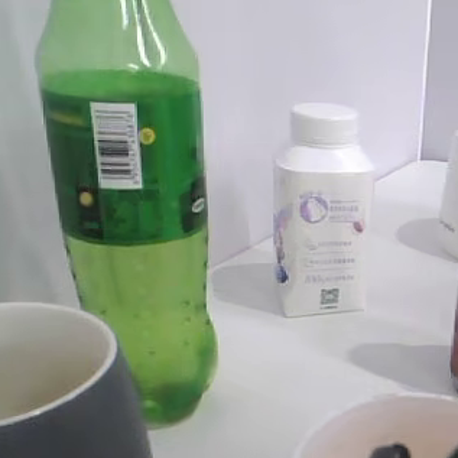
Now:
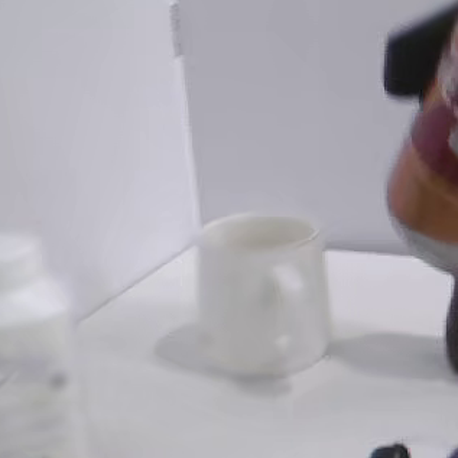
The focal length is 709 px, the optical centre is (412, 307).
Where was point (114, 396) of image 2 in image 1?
[371, 261]
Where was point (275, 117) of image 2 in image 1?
out of view
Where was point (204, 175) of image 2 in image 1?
[434, 96]
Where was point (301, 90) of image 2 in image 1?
out of view
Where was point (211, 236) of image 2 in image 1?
out of view
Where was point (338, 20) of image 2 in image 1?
out of view
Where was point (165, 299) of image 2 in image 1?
[399, 197]
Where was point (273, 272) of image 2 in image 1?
out of view
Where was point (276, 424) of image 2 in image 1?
out of view
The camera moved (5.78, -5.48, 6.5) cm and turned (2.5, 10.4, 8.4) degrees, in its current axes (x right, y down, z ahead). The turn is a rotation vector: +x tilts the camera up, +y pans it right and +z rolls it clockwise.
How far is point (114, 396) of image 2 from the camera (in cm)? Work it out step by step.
In image 1: (371, 261)
Lens distortion: small
Without the rotation = (371, 261) rotated by (-2.5, -10.4, -8.4) degrees = (235, 307)
Shift in x = 235 - 114 = 121 px
Pixels from centre = 235 - 412 = -177 px
Depth = (focal length * move right - pixels from centre * move ahead) / shift = (709 * 5.78 - (-177) * 6.5) / 121 = (4098.02 - (-1150.5)) / 121 = 5248.52 / 121 = 43.4 cm
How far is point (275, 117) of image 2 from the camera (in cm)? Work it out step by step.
In image 1: out of view, so can't triangulate
Estimated depth: about 66.6 cm
